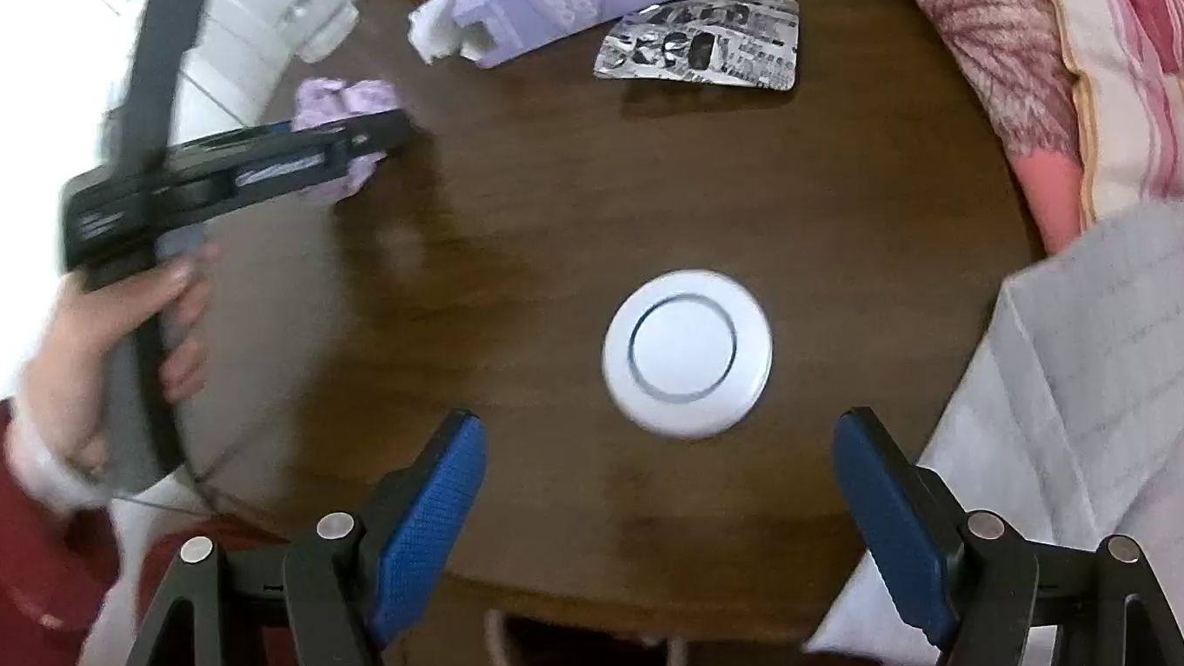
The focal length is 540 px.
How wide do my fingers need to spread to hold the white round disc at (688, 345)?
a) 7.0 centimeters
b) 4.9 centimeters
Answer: b
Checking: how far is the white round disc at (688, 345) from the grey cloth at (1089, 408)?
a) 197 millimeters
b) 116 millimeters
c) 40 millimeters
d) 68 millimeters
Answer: b
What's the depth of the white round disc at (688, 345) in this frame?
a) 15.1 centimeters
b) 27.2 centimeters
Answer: a
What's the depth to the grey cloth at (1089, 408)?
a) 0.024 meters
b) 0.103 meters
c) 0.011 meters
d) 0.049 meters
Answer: b
